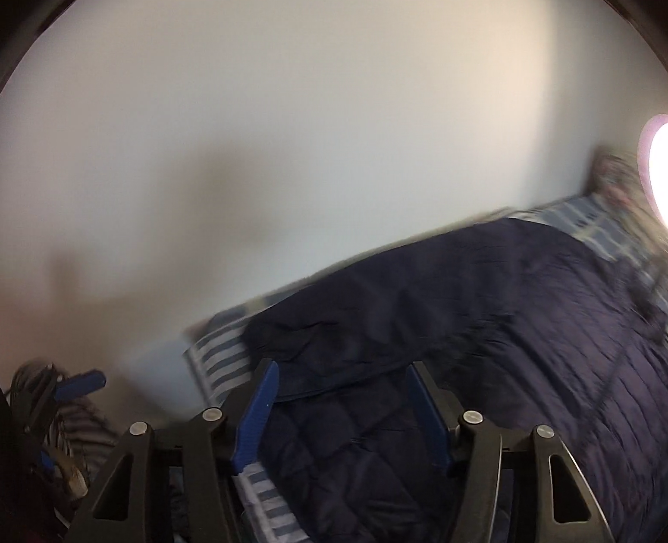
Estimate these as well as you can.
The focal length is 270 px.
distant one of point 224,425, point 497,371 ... point 497,371
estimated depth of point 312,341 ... 29 centimetres
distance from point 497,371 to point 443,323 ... 8 centimetres
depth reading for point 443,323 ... 27 centimetres
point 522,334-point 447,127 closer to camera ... point 522,334
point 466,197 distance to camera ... 40 centimetres
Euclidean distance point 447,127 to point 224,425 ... 38 centimetres
